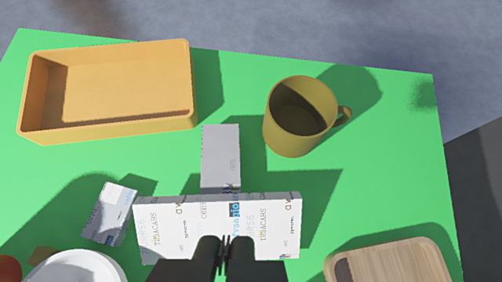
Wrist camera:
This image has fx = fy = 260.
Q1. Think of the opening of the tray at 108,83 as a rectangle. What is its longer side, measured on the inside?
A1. about 203 mm

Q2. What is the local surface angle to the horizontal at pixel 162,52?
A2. about 90°

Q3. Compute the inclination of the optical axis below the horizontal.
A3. about 70°

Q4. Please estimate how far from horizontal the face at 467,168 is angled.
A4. about 90°

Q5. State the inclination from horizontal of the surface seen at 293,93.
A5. about 90°

